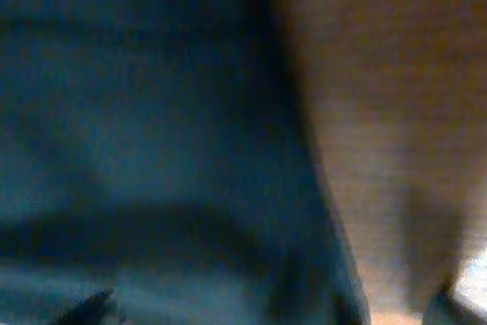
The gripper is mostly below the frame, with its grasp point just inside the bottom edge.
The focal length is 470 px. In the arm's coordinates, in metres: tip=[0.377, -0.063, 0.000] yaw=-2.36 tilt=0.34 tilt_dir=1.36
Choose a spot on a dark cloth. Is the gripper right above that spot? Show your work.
Dark cloth: pixel (66, 156)
Spot straight below the gripper: (281, 293)
Offset right in the picture ~ -0.047 m
Offset up in the picture ~ 0.025 m
Picture right, in the arm's axes = (cos(yaw), sin(yaw)) = (cos(-2.36), sin(-2.36)) = (-0.710, -0.704)
Picture up, in the arm's axes = (-sin(yaw), cos(yaw)) = (0.704, -0.710)
Move = offset right * picture right + offset up * picture up = -0.047 * (-0.710, -0.704) + 0.025 * (0.704, -0.710) = (0.051, 0.015) m
Goal = tip + move = (0.377, -0.063) + (0.051, 0.015) = (0.428, -0.048) m
Distance to move = sqrt(0.051**2 + 0.015**2) = 0.053 m
Lined up (within 0.02 m)? 0.053 >= 0.02, so no
